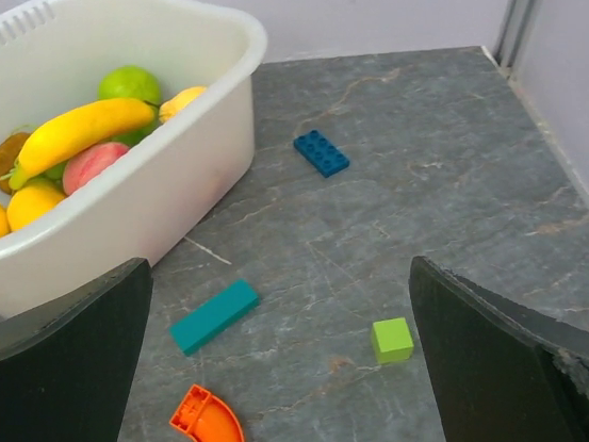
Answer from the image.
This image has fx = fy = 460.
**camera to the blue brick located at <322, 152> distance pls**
About 49.9 cm.

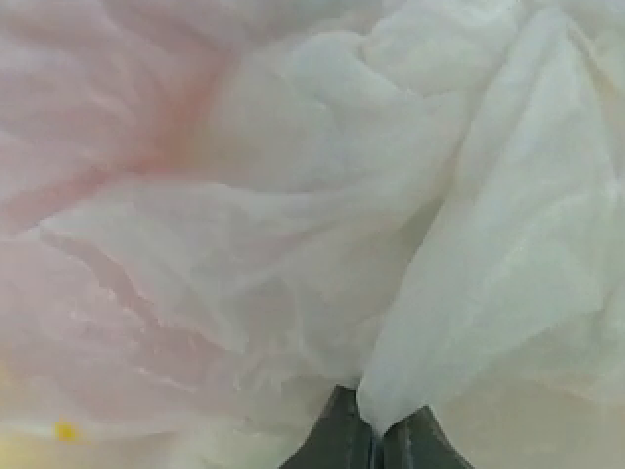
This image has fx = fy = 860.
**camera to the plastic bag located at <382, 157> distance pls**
About 16.0 cm.

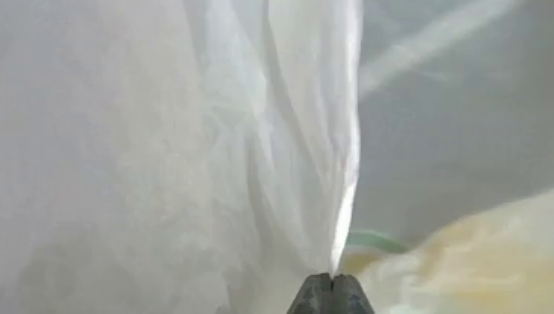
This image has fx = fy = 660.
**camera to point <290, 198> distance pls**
About 16.0 cm.

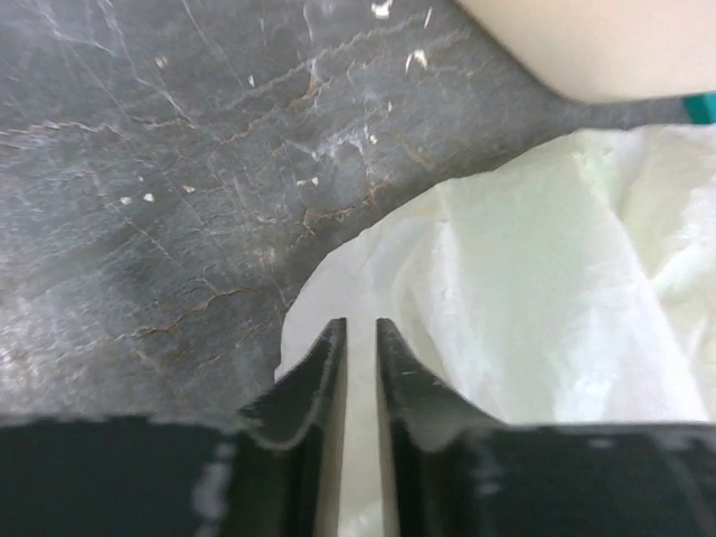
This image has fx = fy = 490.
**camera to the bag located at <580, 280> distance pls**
About 14.6 cm.

